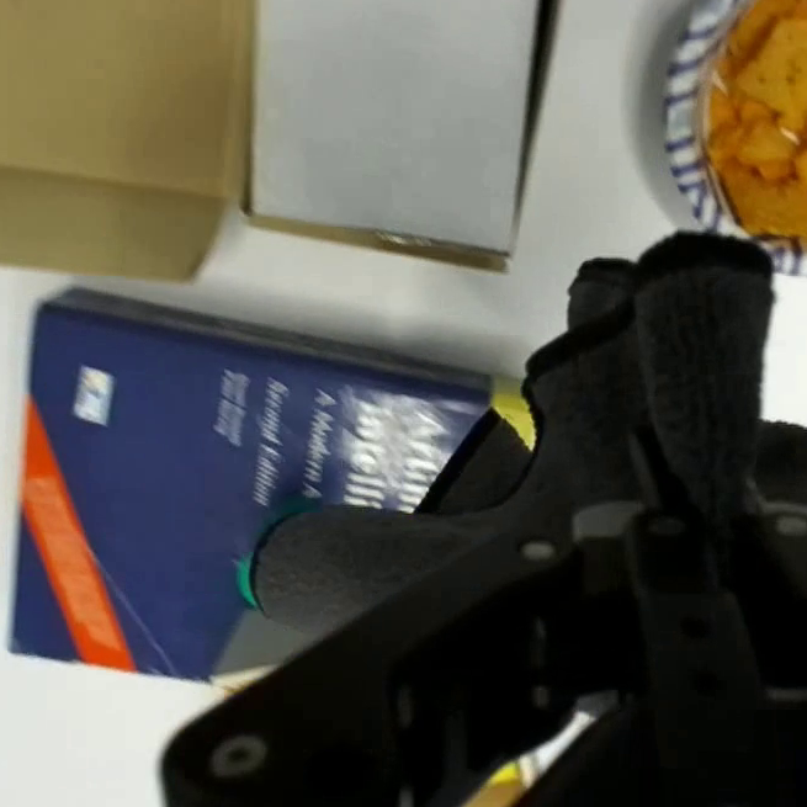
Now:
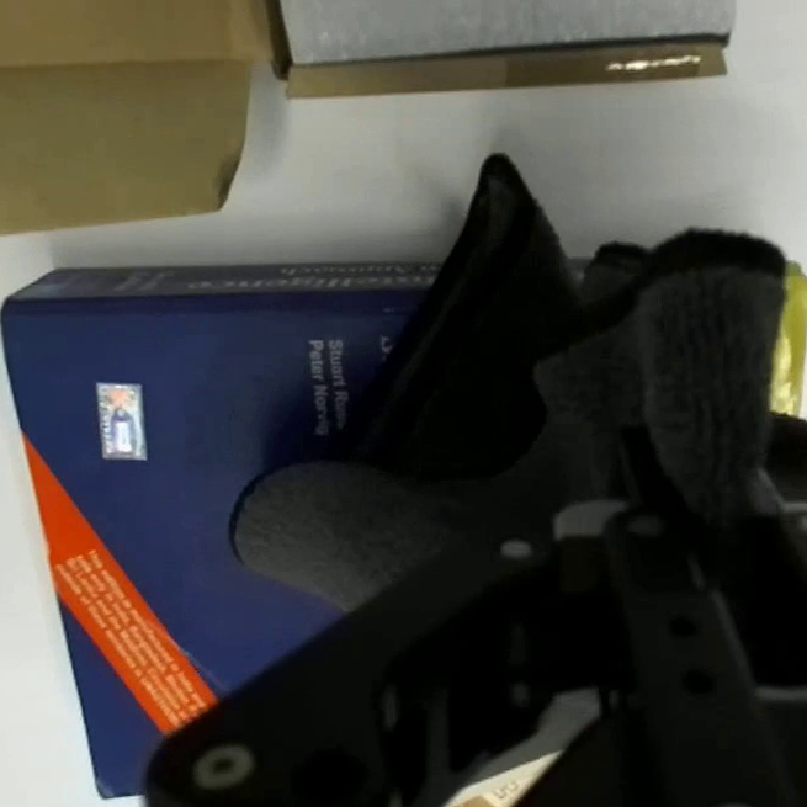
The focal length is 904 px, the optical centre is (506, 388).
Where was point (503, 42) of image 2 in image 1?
[378, 224]
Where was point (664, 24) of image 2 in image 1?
[473, 235]
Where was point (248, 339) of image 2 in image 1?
[188, 360]
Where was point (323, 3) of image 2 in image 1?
[279, 180]
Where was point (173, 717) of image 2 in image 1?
[73, 603]
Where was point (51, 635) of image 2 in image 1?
out of view
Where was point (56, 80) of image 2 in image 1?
[112, 190]
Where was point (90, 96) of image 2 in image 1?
[130, 203]
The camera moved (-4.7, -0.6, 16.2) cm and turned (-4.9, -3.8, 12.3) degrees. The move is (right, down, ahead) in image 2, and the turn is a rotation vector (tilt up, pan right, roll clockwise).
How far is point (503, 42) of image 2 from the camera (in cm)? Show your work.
In image 1: (378, 224)
Lens distortion: small
Without the rotation = (378, 224) rotated by (4.9, 3.8, -12.3) degrees = (396, 170)
Shift in y = 170 - 42 = 128 px
Pixels from centre = 170 - 388 = -218 px
Depth = (focal length * move down - pixels from centre * move ahead) / shift = (904 * (-0.6) - (-218) * 16.2) / 128 = (-542.4 - (-3531.6)) / 128 = 2989.2 / 128 = 23.4 cm
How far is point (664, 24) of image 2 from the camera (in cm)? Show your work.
In image 1: (473, 235)
Lens distortion: small
Without the rotation = (473, 235) rotated by (4.9, 3.8, -12.3) degrees = (492, 159)
Shift in x = 492 - 664 = -172 px
Pixels from centre = 492 - 506 = -14 px
Depth = (focal length * move right - pixels from centre * move ahead) / shift = (904 * (-4.7) - (-14) * 16.2) / (-172) = (-4248.8 - (-226.8)) / (-172) = -4022 / (-172) = 23.4 cm
